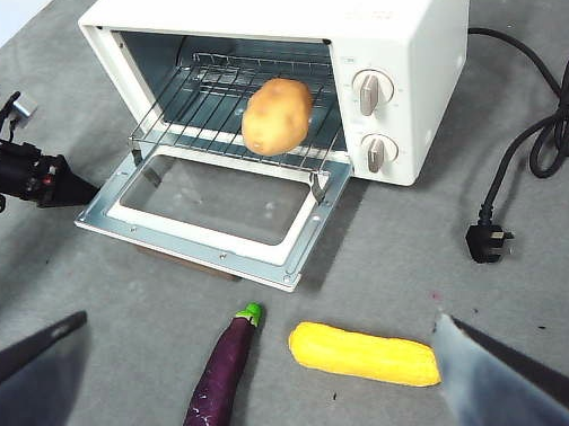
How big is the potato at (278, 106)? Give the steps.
True span ≈ 7.9 cm
Opposite edges: (269, 156), (283, 79)
Span in the image = √((283 − 269)² + (156 − 79)²) = 78 px
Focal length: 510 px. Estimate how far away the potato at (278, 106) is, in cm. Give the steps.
Distance from the camera = focal length × true span / span in the image = 510 × 7.9 / 78 = 51.7 cm
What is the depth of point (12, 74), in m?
0.926
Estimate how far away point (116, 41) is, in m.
0.556
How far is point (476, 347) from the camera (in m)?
0.110
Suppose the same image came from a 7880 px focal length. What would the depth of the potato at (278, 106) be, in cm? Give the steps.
Distance from the camera = focal length × true span / span in the image = 7880 × 7.9 / 78 = 798.1 cm
